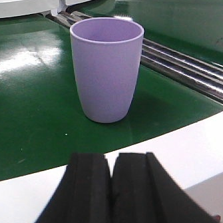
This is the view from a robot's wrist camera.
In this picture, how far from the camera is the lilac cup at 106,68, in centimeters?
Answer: 32.5 centimeters
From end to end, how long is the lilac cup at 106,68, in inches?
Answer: 4.7 inches
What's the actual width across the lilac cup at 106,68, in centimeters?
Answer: 6.8 centimeters
